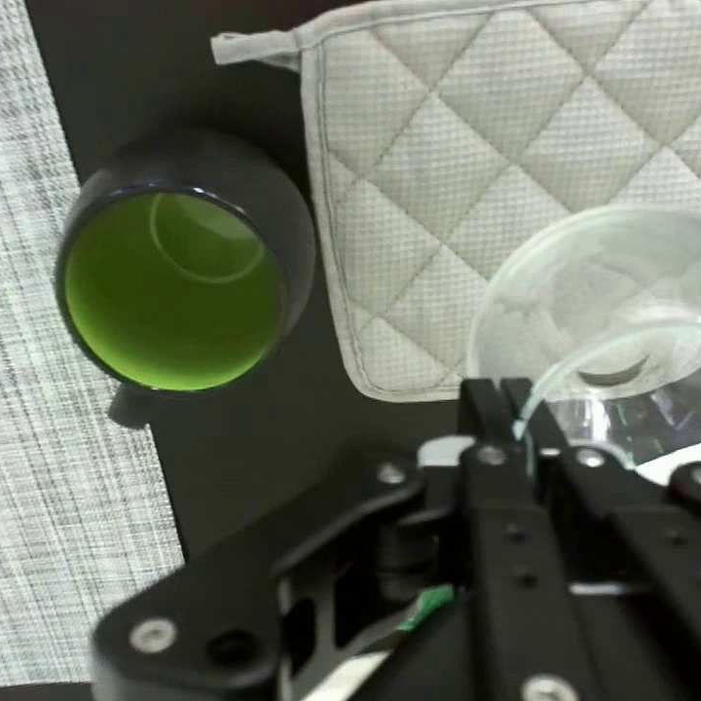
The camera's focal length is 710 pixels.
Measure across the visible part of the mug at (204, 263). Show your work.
Real size ~ 9.8 cm
Edge pixels: (61, 241), (312, 280)
Size in pixels = sqrt((312 - 61)**2 + (280 - 241)**2) = 254 px
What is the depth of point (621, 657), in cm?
8.5
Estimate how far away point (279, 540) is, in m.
0.10
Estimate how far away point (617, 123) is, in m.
0.35
